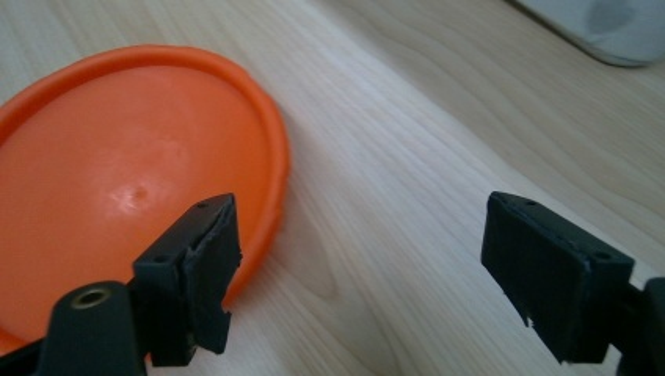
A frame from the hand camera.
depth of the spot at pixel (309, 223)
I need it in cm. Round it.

It's roughly 15 cm from the lens.

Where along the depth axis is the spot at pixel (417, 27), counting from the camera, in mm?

192 mm.

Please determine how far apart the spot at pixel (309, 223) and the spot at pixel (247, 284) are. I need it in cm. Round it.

Around 4 cm.

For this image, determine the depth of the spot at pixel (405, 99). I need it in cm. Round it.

Looks like 17 cm.

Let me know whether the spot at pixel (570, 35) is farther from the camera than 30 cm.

nope

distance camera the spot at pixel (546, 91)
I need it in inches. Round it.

Around 7 in.

